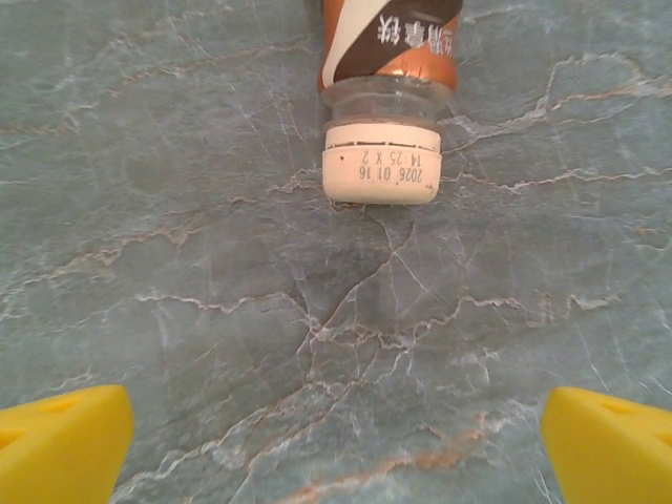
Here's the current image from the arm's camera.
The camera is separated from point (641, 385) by 12.8 cm.
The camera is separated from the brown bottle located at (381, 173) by 10.3 cm.
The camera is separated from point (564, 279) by 13.0 cm.
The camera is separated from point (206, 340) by 12.9 cm.
